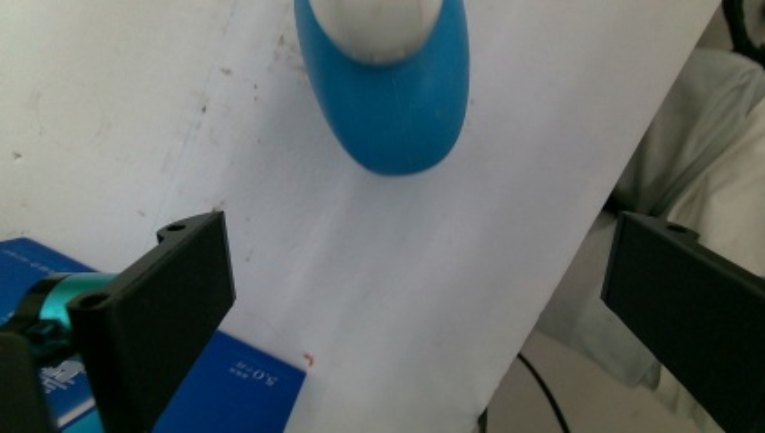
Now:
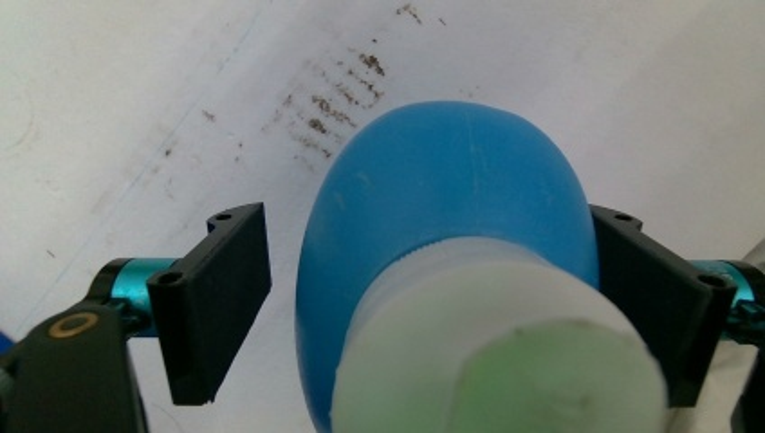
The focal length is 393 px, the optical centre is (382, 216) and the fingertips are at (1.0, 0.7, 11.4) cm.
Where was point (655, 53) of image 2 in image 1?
out of view
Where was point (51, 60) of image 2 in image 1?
[104, 65]
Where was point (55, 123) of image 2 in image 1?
[118, 112]
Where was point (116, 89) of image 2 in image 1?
[154, 72]
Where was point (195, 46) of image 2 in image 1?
[202, 20]
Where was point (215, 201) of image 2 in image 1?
[248, 136]
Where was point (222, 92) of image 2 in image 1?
[231, 50]
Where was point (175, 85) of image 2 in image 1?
[196, 56]
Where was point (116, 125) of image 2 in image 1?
[161, 100]
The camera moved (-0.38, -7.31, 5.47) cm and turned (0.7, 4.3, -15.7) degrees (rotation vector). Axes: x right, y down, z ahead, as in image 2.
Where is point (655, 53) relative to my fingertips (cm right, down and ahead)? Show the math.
Match in image 1: out of view, so can't triangulate
Depth by eye ≈ 21.4 cm
Right of the camera ≈ 15.0 cm
Down from the camera ≈ -9.0 cm
From the fingertips = (right, down, depth) - fingertips = (15.0, -9.0, 21.4) - (1.0, 0.7, 11.4) = (14.0, -9.7, 10.0) cm
If I closed now, would that point be between the fingertips? no
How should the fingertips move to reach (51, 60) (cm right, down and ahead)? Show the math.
Match in image 1: (104, 65)
Lens distortion: small
Without the rotation = (104, 65) rotated by (-0.7, -4.3, 15.7) degrees = (114, -14)
Shift in y = -14 - 60 = -74 px
Pixels from centre = -14 - 216 = -230 px
Depth = (focal length × move down - pixels from centre × move ahead) / shift = (393 × (-7.31) - (-230) × 5.47) / (-74) = (-2872.83 - (-1258.1)) / (-74) = -1614.73 / (-74) = 21.8 cm
Right of the camera ≈ -18.6 cm
Down from the camera ≈ -8.8 cm
From the fingertips = (right, down, depth) - fingertips = (-18.6, -8.8, 21.8) - (1.0, 0.7, 11.4) = (-19.6, -9.5, 10.4) cm
If I closed now, would that point be between the fingertips? no
